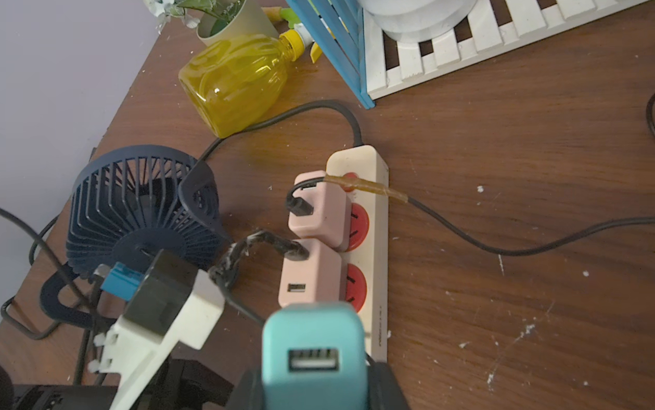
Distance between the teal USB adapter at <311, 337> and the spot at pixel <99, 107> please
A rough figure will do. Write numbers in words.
seven hundred twenty-seven millimetres
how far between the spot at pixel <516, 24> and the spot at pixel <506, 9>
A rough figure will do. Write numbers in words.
twenty-seven millimetres
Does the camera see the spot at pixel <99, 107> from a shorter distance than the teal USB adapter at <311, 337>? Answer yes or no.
no
